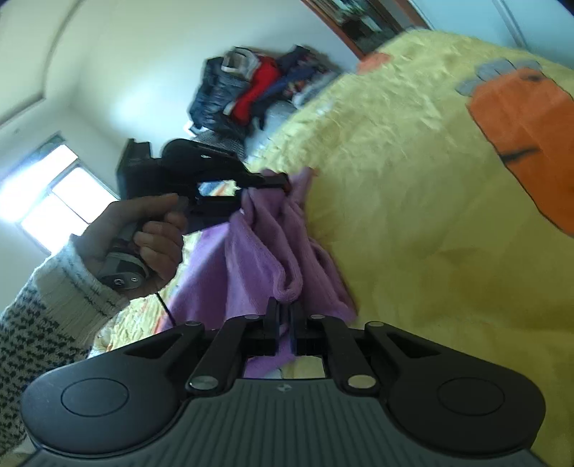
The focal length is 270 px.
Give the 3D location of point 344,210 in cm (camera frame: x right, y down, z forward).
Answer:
(5.2, -2.6, 22.9)

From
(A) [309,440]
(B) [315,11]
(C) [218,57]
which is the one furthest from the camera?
(C) [218,57]

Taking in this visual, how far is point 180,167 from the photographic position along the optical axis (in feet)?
0.89

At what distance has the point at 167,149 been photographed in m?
0.26

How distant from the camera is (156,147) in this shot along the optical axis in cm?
281.8

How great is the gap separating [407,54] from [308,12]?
6.752 feet

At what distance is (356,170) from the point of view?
254 mm

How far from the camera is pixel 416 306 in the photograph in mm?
121

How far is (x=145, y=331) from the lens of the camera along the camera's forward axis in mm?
536

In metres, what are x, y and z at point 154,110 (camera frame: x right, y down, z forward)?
(-1.425, -1.436, 2.458)

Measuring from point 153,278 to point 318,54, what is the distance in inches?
93.52

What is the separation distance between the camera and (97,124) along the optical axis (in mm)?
2585

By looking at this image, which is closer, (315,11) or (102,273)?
(102,273)

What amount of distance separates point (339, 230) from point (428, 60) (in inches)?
11.79

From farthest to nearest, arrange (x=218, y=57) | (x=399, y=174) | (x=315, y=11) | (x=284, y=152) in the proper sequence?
(x=218, y=57) > (x=315, y=11) > (x=284, y=152) > (x=399, y=174)

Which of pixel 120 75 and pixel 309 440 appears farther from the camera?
pixel 120 75

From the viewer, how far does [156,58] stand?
2.02 metres

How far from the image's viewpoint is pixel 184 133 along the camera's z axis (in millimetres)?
2647

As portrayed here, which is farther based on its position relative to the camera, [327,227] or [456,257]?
[327,227]

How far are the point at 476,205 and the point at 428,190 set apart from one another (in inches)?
1.65

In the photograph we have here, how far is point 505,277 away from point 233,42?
2.60 m

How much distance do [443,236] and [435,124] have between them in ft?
0.41

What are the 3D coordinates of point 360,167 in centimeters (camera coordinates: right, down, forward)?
(7.5, -7.2, 25.1)
